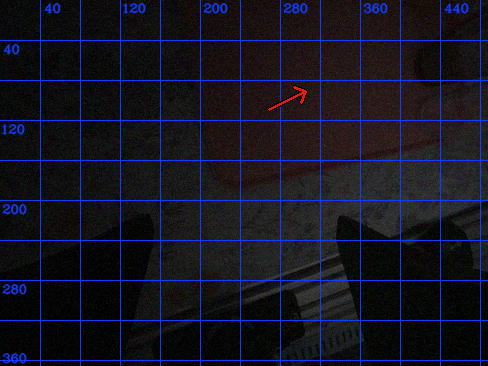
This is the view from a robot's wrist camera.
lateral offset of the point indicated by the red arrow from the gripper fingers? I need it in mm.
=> Right: 79 mm
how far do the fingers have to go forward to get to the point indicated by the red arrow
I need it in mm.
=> 260 mm
